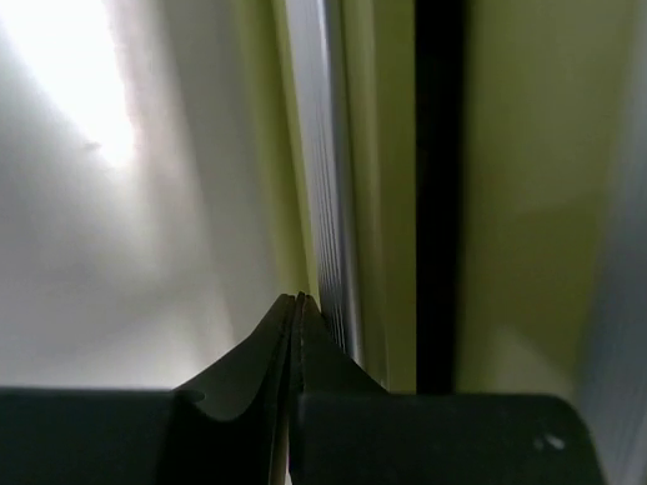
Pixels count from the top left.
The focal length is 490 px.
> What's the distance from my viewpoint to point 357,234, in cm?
roughly 11.4 cm
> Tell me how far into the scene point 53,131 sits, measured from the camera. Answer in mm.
roughly 138 mm
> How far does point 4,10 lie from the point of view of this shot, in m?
roughly 0.123 m
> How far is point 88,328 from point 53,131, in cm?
roughly 6.5 cm
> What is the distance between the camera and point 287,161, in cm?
roughly 16.2 cm
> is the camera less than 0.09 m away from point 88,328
nope
